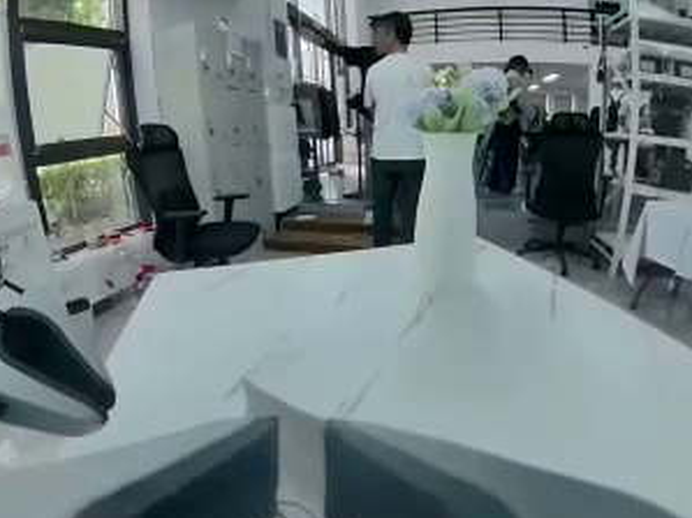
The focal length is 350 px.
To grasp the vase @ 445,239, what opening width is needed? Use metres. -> 0.08 metres.
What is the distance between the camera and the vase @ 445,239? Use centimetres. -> 48 centimetres.
